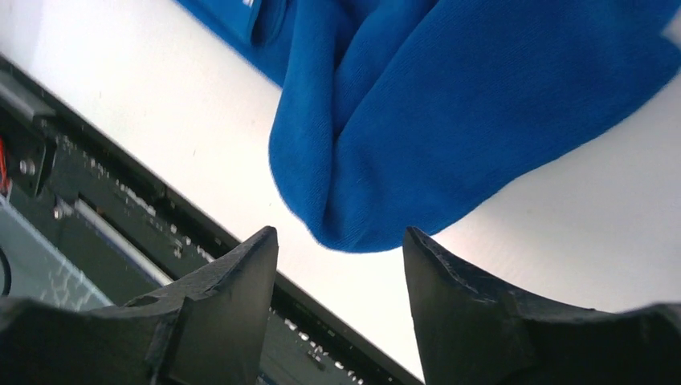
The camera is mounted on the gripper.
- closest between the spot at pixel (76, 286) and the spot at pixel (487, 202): The spot at pixel (487, 202)
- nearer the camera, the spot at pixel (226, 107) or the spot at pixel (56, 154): The spot at pixel (226, 107)
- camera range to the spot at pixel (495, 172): 19.0 centimetres
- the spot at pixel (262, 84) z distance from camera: 24.2 centimetres
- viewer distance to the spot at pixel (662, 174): 16.7 centimetres
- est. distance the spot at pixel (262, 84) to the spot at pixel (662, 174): 23.5 centimetres
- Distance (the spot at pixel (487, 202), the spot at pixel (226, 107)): 19.2 centimetres
